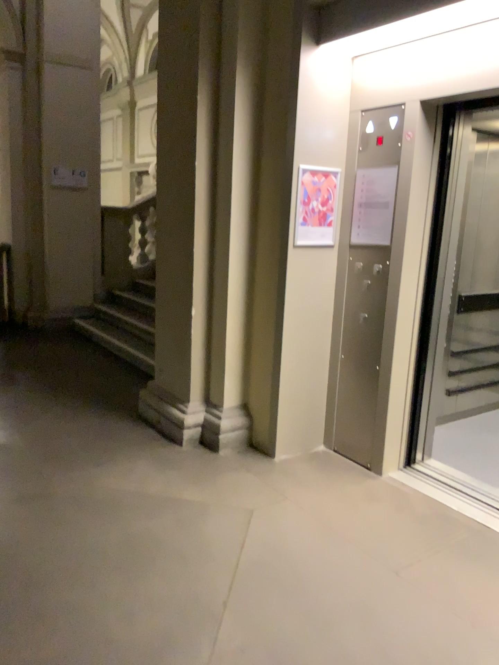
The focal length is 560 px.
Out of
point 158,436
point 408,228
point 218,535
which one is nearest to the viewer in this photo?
point 218,535

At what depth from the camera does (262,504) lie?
292cm

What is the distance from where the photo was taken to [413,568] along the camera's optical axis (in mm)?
2428

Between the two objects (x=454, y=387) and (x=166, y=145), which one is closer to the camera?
(x=166, y=145)

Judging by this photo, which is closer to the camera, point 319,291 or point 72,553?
point 72,553

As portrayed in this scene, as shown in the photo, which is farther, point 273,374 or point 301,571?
point 273,374

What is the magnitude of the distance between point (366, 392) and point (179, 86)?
2.21 metres

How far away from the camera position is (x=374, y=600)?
2.22 meters

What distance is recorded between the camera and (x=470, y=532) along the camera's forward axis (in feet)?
9.02

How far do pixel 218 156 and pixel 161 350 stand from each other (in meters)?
1.36

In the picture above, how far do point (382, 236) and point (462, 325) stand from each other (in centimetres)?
129

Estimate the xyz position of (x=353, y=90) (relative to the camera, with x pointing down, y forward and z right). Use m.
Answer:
(-1.36, 3.22, 0.61)

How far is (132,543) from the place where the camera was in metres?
2.52

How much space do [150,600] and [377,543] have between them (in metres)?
1.09

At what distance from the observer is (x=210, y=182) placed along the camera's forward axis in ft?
11.3

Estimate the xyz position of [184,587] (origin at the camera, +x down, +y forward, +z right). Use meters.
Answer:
(1.05, 2.23, -0.26)

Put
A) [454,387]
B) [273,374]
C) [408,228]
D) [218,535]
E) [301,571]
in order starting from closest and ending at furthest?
[301,571]
[218,535]
[408,228]
[273,374]
[454,387]

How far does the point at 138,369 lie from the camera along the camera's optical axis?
498cm

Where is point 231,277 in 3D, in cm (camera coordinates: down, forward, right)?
(-29, 345, -11)

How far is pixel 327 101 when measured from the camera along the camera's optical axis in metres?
3.25

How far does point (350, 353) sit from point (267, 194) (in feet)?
3.60

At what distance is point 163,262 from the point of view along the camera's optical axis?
12.1 ft

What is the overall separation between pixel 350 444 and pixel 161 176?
6.84 feet
